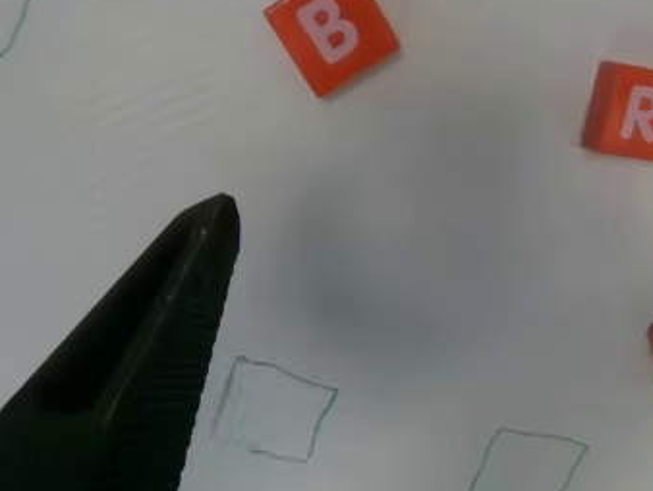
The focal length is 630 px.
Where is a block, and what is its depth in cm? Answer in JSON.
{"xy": [329, 22], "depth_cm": 18.1}
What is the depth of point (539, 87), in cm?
21.3
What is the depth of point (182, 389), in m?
0.096
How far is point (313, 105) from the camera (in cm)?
20.3
